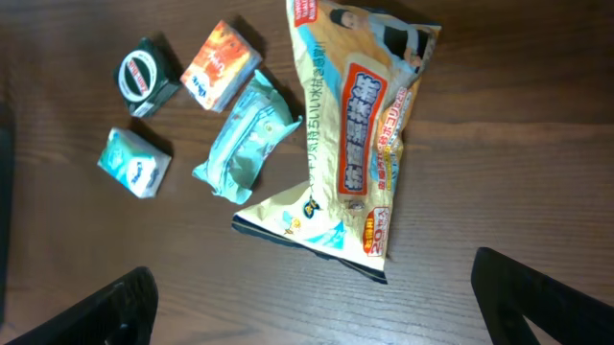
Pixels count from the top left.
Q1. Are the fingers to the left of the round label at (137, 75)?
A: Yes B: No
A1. B

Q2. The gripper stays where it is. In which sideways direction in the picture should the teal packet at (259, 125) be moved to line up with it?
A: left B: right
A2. B

